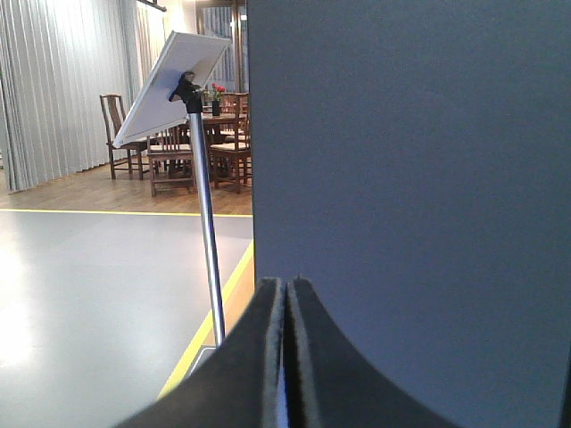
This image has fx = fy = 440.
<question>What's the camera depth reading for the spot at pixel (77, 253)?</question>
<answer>3.024 m</answer>
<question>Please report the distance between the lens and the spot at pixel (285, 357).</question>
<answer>0.092 m</answer>
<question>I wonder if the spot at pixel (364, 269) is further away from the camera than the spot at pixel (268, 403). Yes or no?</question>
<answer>yes</answer>
